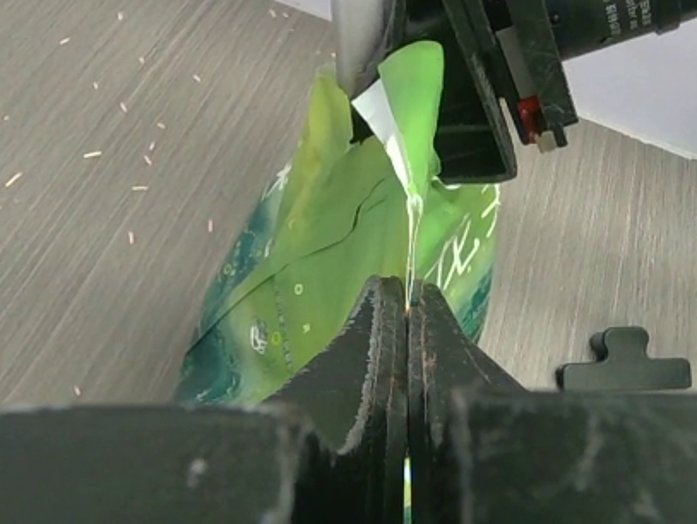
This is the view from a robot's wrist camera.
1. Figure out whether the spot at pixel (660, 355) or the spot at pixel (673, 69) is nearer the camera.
spot at pixel (660, 355)
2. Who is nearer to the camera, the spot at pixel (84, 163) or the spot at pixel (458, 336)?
spot at pixel (458, 336)
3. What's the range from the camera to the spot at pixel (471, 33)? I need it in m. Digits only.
0.194
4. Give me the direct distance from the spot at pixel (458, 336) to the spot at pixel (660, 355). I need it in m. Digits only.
0.431
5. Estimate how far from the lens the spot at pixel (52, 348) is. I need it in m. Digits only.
0.429
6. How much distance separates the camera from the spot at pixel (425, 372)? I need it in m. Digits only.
0.091
